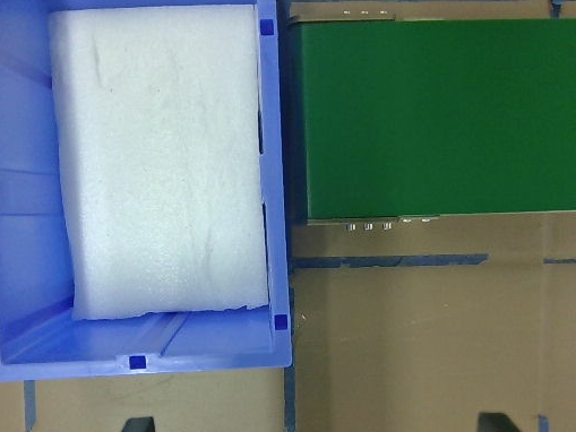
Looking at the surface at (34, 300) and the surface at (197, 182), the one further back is the surface at (197, 182).
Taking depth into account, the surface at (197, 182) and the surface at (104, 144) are 84 mm apart.
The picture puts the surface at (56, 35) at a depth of 438 mm.
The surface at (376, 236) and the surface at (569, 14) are 266 mm apart.
